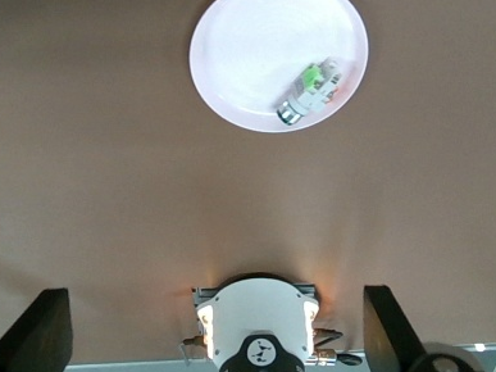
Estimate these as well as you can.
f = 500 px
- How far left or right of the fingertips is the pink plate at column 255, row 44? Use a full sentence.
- The lateral move that lines the hand up with the pink plate at column 255, row 44 is 2.0 cm to the right.
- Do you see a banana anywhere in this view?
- No, there is no banana in view.
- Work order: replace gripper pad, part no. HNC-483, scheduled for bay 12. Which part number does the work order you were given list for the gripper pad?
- The work order lists part number HNC-483.
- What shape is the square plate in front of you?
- Round
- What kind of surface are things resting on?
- A plain brown tabletop
